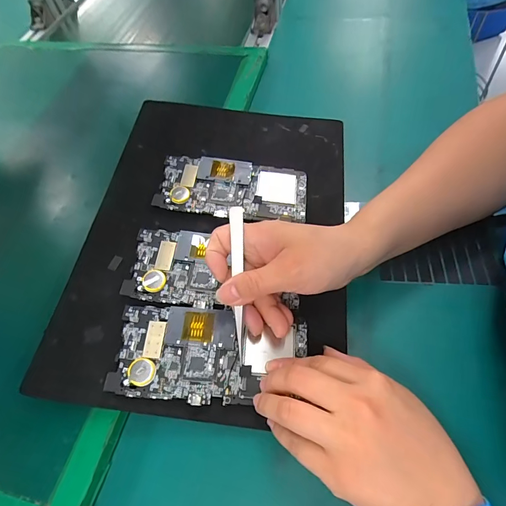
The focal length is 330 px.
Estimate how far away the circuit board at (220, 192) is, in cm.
34.9
